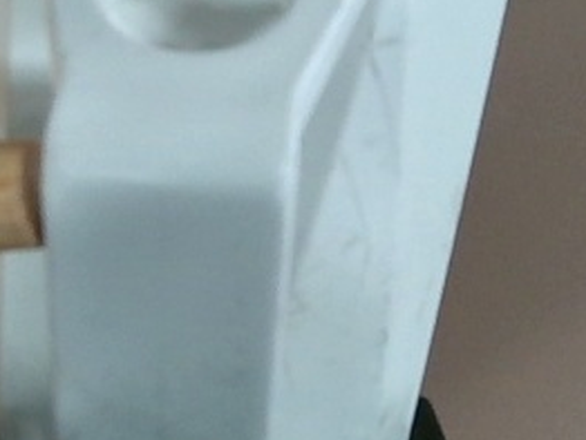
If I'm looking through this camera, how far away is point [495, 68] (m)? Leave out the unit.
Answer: 0.416
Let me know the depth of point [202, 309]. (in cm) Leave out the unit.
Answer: 8.7
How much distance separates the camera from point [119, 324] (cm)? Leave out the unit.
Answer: 8.8
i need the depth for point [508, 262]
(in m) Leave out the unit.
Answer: 0.448
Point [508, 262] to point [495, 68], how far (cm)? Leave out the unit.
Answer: 10.0
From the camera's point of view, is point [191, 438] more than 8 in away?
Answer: no
